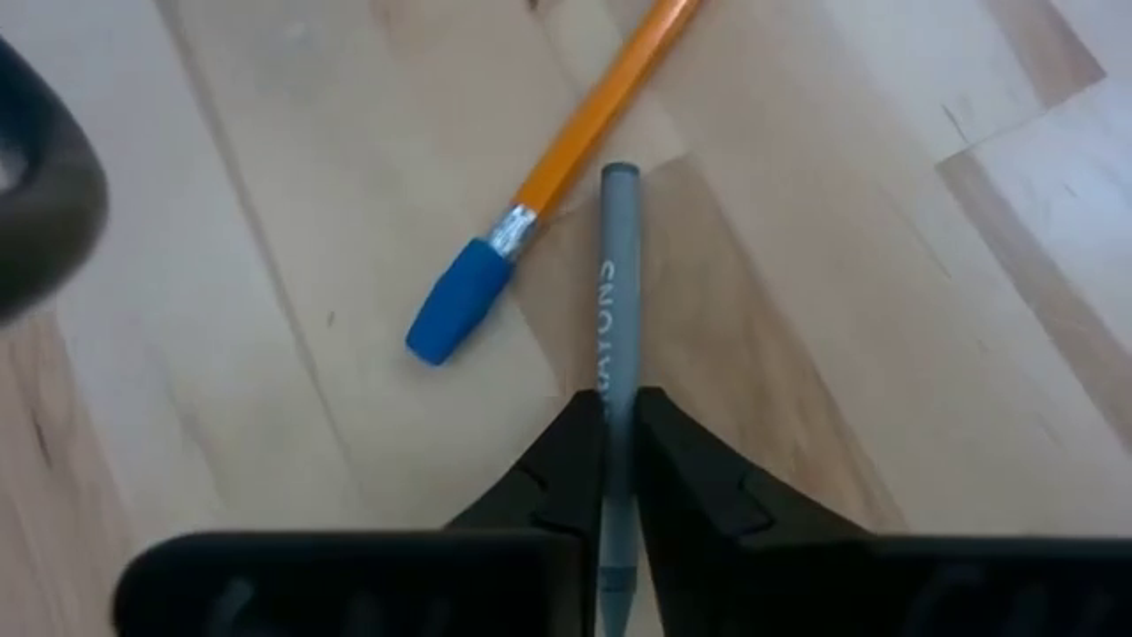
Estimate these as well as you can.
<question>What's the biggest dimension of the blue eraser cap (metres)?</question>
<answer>Roughly 0.019 m</answer>
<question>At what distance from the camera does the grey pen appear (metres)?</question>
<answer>Roughly 0.082 m</answer>
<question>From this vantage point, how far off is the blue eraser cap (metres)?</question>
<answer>Roughly 0.082 m</answer>
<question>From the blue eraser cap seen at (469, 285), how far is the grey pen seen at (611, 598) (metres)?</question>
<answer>Roughly 0.049 m</answer>
